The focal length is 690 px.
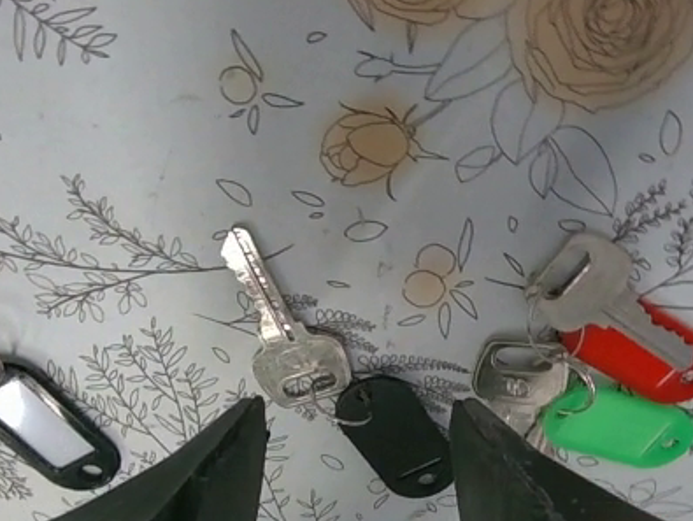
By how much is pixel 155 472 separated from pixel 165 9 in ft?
0.29

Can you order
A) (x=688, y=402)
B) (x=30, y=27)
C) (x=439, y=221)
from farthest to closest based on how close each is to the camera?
(x=688, y=402), (x=439, y=221), (x=30, y=27)

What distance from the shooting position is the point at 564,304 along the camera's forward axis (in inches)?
6.56

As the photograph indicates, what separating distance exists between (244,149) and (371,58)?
33 millimetres

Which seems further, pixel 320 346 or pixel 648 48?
pixel 320 346

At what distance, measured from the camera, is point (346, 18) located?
0.14 m

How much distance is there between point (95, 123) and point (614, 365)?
0.14 m

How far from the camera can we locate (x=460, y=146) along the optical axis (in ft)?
0.50

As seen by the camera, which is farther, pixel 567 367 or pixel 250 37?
pixel 567 367

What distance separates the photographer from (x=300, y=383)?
179mm

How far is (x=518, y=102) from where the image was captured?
0.15 meters

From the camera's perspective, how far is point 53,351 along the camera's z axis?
17.4cm

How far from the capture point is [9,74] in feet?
0.47

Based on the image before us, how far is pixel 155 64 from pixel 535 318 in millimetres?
106

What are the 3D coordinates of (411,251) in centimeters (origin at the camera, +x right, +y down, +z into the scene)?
(1.5, -0.2, 16.4)

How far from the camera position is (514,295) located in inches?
6.70

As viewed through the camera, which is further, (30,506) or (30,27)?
(30,506)

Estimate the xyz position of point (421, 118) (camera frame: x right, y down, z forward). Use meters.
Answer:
(0.016, -0.030, 0.149)

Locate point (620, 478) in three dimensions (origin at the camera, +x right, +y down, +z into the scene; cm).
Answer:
(8.3, 6.6, 20.0)

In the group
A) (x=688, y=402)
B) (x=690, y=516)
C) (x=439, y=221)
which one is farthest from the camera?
(x=690, y=516)

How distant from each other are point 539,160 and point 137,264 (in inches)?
3.75

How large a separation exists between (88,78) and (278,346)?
0.244ft

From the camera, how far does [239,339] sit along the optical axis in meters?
0.17
